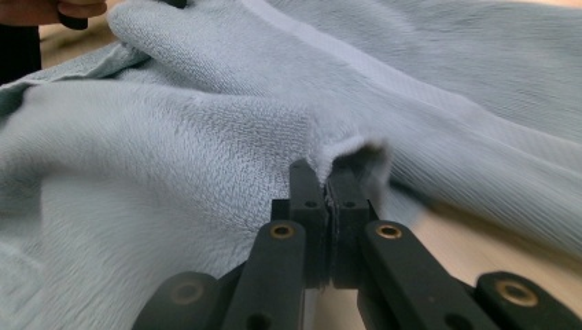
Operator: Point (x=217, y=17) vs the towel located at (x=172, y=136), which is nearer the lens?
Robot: towel located at (x=172, y=136)
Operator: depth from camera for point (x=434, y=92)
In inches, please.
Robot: 6.7
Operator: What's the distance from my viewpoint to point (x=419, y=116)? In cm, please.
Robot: 15.8
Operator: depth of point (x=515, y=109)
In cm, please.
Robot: 16.2
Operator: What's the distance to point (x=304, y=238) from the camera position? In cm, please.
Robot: 6.6
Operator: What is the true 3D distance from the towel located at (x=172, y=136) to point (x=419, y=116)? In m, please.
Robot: 0.126
